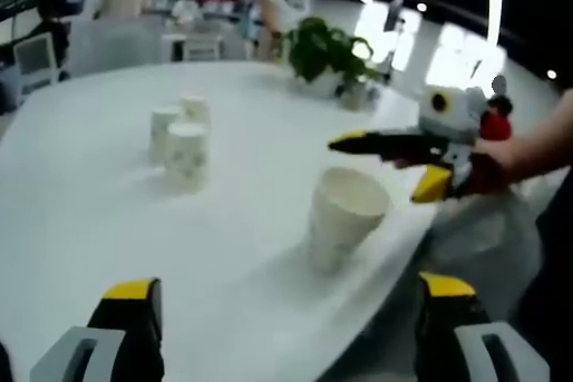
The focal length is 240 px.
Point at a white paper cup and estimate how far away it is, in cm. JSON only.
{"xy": [350, 203], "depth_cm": 20.0}
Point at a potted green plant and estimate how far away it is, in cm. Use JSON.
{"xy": [322, 60], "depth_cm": 74.0}
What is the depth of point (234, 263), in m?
0.235
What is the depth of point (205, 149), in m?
0.296
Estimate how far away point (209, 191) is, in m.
0.317
